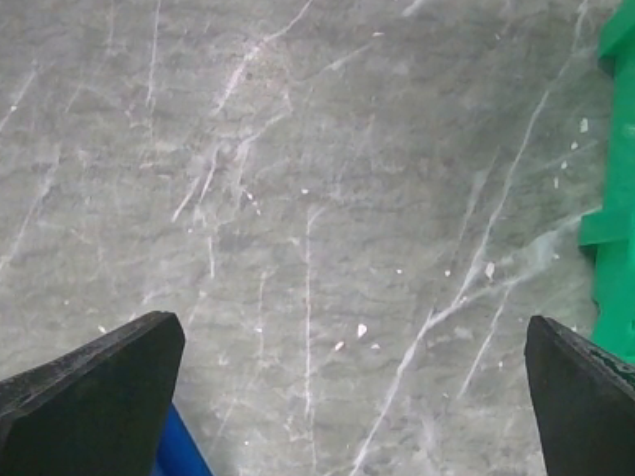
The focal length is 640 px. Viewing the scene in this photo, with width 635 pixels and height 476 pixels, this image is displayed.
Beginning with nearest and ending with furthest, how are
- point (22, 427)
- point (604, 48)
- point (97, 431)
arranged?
point (22, 427)
point (97, 431)
point (604, 48)

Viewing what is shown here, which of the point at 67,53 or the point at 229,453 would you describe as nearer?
the point at 229,453

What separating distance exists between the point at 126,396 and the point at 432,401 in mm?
202

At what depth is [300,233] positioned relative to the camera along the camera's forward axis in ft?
1.022

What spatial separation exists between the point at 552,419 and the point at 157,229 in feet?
0.754

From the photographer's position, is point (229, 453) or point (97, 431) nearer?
point (97, 431)

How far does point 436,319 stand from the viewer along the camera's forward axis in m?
0.301

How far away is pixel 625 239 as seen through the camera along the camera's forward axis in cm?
22.8

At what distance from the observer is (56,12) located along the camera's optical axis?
334mm

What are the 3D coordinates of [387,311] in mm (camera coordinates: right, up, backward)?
(34, -35, -304)

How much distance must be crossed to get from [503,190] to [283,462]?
16.7 centimetres

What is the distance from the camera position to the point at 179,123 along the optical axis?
0.322m

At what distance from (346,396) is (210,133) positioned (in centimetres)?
14.3

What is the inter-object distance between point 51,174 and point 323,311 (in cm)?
15.1

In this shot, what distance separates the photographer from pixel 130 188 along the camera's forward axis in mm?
323

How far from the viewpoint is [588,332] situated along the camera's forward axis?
291 millimetres

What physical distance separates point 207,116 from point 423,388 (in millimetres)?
168

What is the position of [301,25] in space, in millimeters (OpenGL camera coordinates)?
(-7, 104, -317)

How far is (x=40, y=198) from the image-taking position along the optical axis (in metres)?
0.329

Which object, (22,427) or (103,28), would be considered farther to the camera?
(103,28)

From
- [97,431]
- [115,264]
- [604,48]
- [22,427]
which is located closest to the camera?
[22,427]

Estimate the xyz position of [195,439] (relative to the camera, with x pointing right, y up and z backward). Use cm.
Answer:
(-5.8, -9.7, -31.2)

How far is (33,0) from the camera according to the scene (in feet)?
1.100
